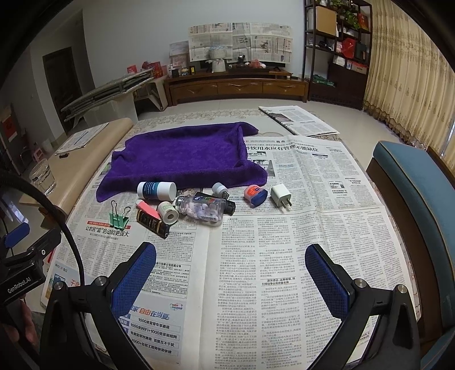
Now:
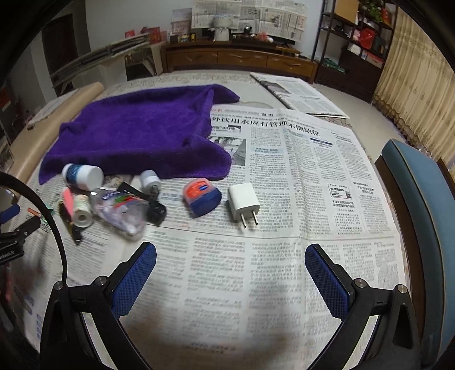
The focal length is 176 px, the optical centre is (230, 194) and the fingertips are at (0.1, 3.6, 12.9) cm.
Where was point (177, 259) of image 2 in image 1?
[248, 231]
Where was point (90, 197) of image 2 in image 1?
[176, 202]
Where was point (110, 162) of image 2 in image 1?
[183, 179]
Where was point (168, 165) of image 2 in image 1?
[230, 179]
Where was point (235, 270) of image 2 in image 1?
[284, 232]
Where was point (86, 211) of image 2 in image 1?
[175, 211]
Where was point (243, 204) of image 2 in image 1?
[282, 194]
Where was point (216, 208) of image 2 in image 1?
[265, 201]
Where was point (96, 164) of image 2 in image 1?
[172, 181]
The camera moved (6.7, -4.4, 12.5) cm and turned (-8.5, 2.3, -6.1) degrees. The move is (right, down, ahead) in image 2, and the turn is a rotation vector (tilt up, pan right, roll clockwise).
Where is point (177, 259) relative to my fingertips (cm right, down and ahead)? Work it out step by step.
In image 1: (248, 231)
Lens distortion: too large to triangulate
Depth by eye ≈ 15.9 cm
Right of the camera ≈ -5.3 cm
Down from the camera ≈ 6.4 cm
From the fingertips = (right, down, depth) - fingertips = (-5.3, 6.4, 15.9) - (0.1, 3.6, 12.9) = (-5.4, 2.8, 3.0) cm
Would closing now pinch that exact spot? no
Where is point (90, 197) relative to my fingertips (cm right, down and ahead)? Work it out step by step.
In image 1: (176, 202)
Lens distortion: too large to triangulate
Depth by eye ≈ 15.7 cm
Right of the camera ≈ -16.4 cm
Down from the camera ≈ 0.3 cm
From the fingertips = (right, down, depth) - fingertips = (-16.4, 0.3, 15.7) - (0.1, 3.6, 12.9) = (-16.5, -3.3, 2.8) cm
Would closing now pinch that exact spot? no
